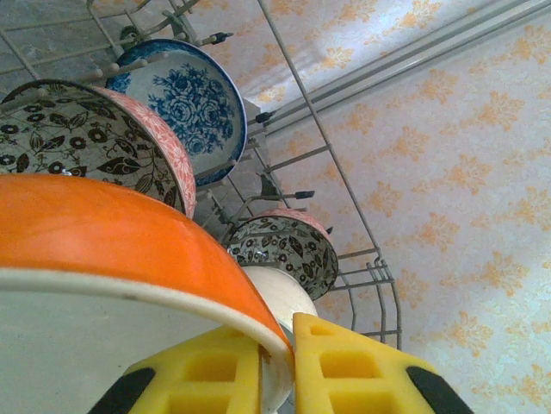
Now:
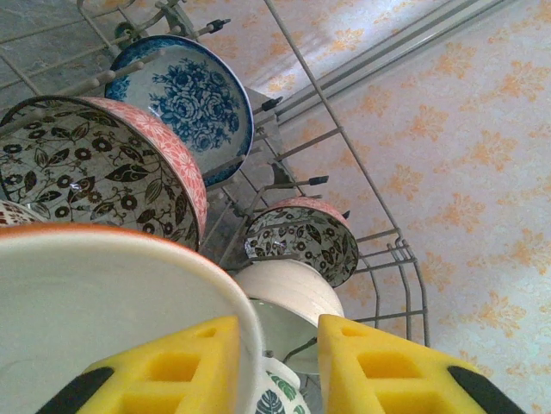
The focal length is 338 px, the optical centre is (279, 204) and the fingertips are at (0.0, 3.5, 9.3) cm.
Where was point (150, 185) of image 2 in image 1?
[140, 180]
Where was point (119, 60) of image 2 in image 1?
[122, 59]
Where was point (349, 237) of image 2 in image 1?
[330, 251]
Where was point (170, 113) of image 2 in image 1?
[167, 115]
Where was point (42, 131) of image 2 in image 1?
[41, 115]
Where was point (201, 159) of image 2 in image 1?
[193, 162]
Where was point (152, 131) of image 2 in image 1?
[150, 123]
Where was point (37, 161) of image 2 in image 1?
[32, 145]
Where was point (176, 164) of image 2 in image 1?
[171, 156]
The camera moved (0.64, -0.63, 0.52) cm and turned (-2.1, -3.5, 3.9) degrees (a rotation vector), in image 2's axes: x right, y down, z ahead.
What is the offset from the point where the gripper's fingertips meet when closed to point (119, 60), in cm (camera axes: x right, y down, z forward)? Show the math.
In image 1: (122, 59)
Lens distortion: small, but the point shifts too little to triangulate reliably
Depth ≈ 23.8 cm
Right of the camera = (x − centre x) × depth ÷ focal length = (119 − 279) × 23.8 ÷ 338 = -11.3 cm
Down from the camera = (y − centre y) × depth ÷ focal length = (60 − 204) × 23.8 ÷ 338 = -10.1 cm
From the fingertips = (right, down, depth) − fingertips = (-11.3, -10.1, 23.8) − (0.0, 3.5, 9.3) = (-11.3, -13.6, 14.5) cm
Between the fingers? no
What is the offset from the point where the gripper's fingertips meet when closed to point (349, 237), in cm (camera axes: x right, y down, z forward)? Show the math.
In image 1: (330, 251)
Lens distortion: small
With the camera's turn undone = (330, 251) rotated by (2.1, 3.5, -3.9) degrees = (354, 235)
Disparity in x = 354 − 349 = 5 px, too small to triangulate
Depth ≈ 33.3 cm
Right of the camera = (x − centre x) × depth ÷ focal length = (349 − 279) × 33.3 ÷ 338 = 6.9 cm
Down from the camera = (y − centre y) × depth ÷ focal length = (237 − 204) × 33.3 ÷ 338 = 3.3 cm
From the fingertips = (right, down, depth) − fingertips = (6.9, 3.3, 33.3) − (0.0, 3.5, 9.3) = (6.9, -0.2, 24.0) cm
Between the fingers? no
